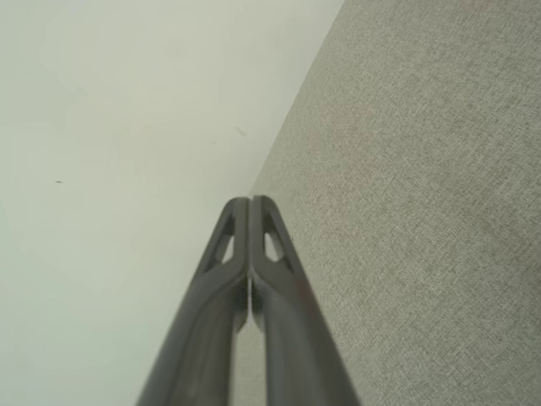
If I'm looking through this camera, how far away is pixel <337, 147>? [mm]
Maybe 349 mm.
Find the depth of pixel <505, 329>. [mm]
I'd estimate 161 mm.
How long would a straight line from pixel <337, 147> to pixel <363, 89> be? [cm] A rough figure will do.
Somewhere around 5 cm.
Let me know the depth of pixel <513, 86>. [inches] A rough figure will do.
Somewhere near 8 in.
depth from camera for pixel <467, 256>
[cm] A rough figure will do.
19 cm, roughly.
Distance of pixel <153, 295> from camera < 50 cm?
no
